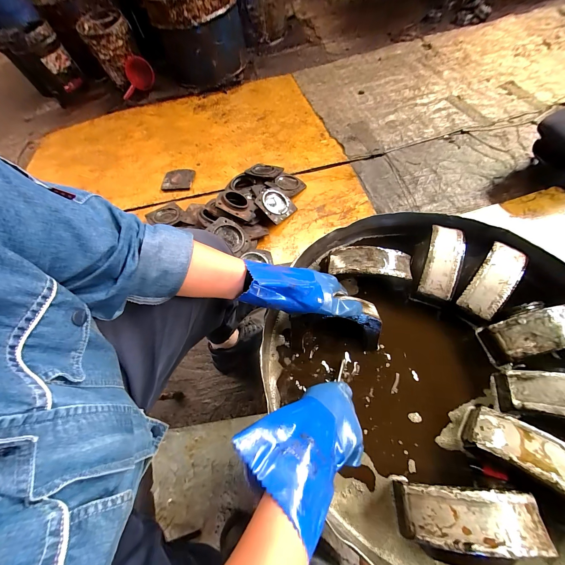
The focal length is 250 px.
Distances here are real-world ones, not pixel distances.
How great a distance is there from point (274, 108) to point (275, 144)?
2.612 feet

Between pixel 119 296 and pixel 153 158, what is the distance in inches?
69.57

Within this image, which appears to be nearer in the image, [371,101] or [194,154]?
[194,154]

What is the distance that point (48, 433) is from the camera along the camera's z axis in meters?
0.19

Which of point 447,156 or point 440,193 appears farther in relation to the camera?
point 447,156

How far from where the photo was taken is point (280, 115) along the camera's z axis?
1.96m

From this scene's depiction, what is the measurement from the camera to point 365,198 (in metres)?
1.23

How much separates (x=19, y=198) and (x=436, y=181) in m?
1.47

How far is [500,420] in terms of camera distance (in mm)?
368

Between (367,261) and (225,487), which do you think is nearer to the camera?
(367,261)

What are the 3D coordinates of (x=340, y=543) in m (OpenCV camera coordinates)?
(0.133, 0.599, 0.582)

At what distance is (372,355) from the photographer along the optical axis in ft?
1.57

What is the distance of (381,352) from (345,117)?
1.83 meters

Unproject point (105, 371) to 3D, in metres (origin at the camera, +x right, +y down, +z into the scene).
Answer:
(-0.199, 0.100, 0.286)

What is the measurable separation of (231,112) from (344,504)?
2.55 m

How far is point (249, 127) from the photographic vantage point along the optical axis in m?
1.82

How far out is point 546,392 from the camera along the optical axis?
37.2 centimetres

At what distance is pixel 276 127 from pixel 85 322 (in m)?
1.98

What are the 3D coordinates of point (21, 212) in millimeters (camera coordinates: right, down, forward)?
(-213, -57, 207)

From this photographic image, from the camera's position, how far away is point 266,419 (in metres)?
0.30

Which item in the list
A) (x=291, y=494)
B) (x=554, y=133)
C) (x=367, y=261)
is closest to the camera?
(x=291, y=494)

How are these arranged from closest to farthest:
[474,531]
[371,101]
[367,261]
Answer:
1. [474,531]
2. [367,261]
3. [371,101]

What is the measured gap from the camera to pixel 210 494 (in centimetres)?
65.9
